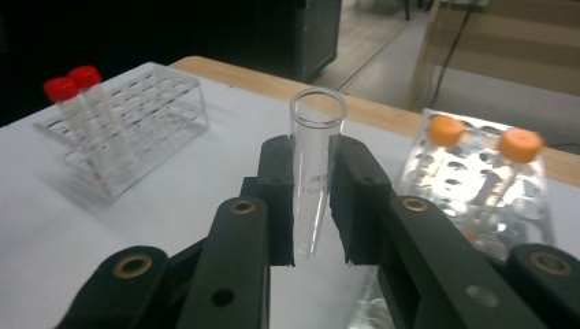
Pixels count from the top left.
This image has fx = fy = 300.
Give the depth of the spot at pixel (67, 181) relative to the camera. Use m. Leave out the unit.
0.332
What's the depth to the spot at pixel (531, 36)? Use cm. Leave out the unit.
111.7
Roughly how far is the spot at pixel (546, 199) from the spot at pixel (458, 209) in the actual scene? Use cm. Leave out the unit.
6.6
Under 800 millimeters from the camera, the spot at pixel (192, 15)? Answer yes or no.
no
